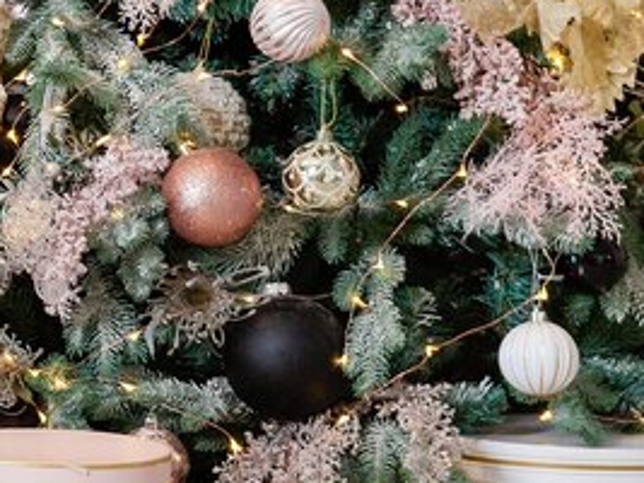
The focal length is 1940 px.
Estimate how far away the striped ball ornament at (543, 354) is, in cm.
193.7
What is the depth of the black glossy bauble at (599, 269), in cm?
201.8
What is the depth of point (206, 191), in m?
1.91
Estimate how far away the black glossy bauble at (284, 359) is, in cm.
189.8
